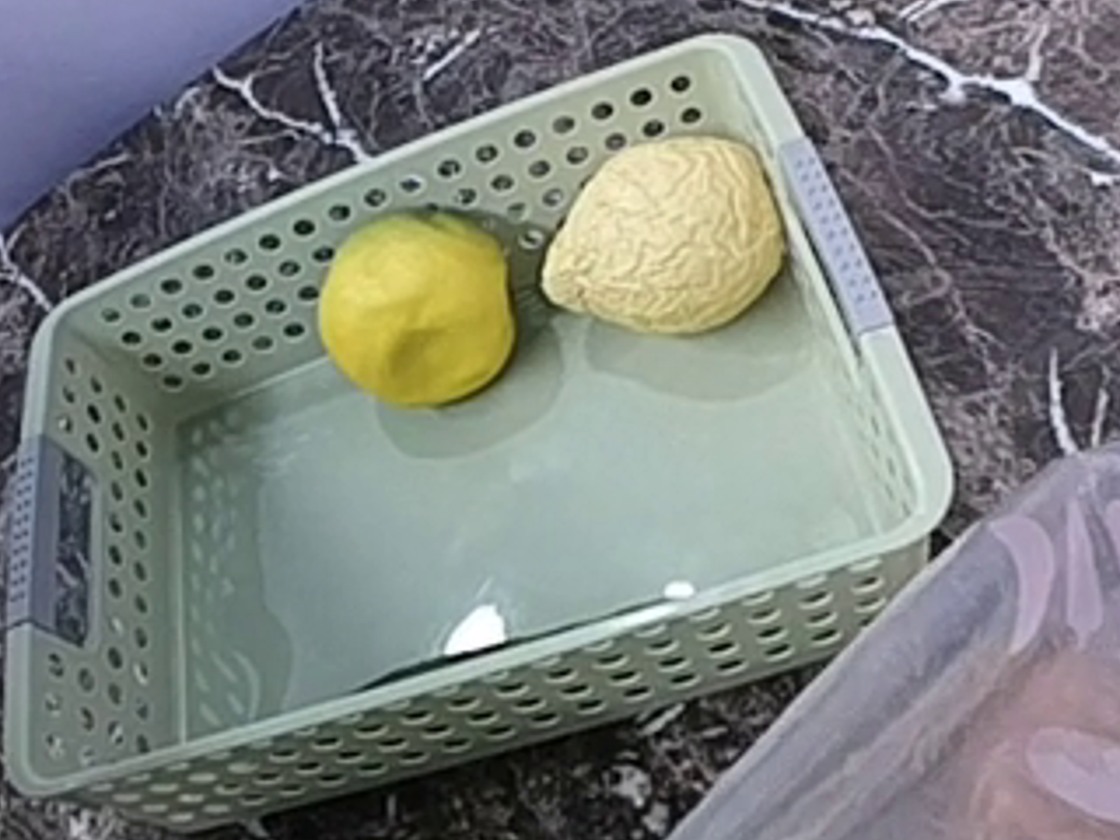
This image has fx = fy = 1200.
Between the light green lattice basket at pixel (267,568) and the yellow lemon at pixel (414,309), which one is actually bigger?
the light green lattice basket
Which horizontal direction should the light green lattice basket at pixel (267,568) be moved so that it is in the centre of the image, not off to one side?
right
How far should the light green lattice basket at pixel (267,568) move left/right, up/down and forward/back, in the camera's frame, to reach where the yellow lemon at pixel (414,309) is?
0.059 metres right, then 0.089 metres up, then 0.054 metres back
